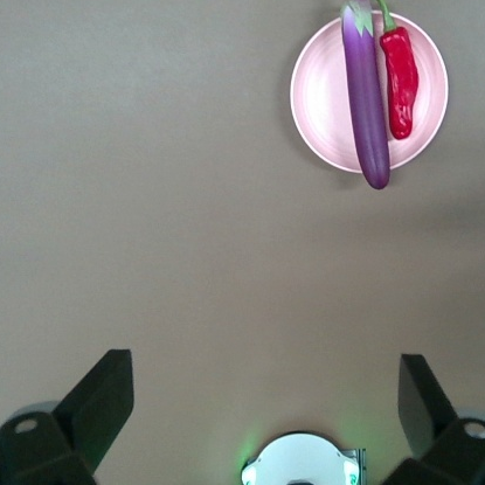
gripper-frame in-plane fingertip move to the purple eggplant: Right: 84 mm, then up: 216 mm
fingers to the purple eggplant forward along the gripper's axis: 375 mm
